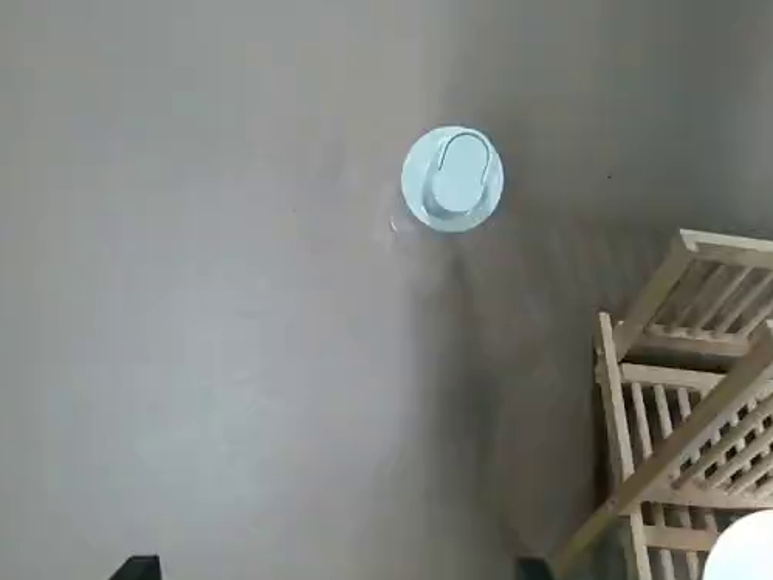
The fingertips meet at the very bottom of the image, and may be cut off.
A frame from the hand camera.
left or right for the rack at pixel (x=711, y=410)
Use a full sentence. To grasp the rack at pixel (x=711, y=410), the jaws have to slide right.
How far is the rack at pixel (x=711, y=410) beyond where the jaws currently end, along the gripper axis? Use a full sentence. Ignoring sideways offset, the rack at pixel (x=711, y=410) is ahead of the fingertips along the gripper's axis by 22.8 cm.
